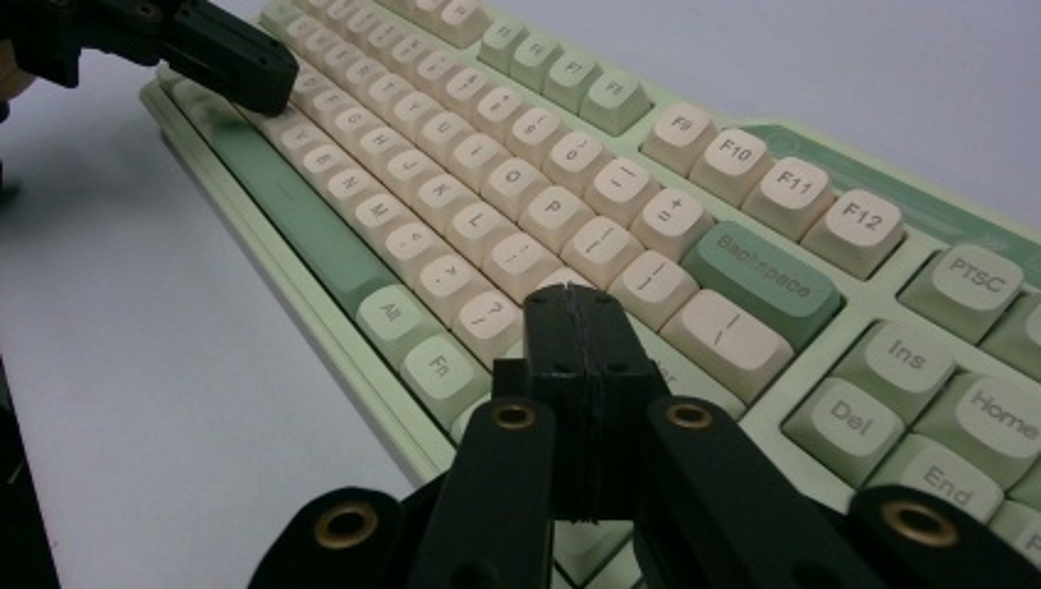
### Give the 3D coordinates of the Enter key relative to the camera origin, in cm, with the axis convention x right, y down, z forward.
(5.6, -0.7, 13.5)

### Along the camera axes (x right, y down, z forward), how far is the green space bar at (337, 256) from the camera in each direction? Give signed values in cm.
(-5.6, -1.2, 16.4)

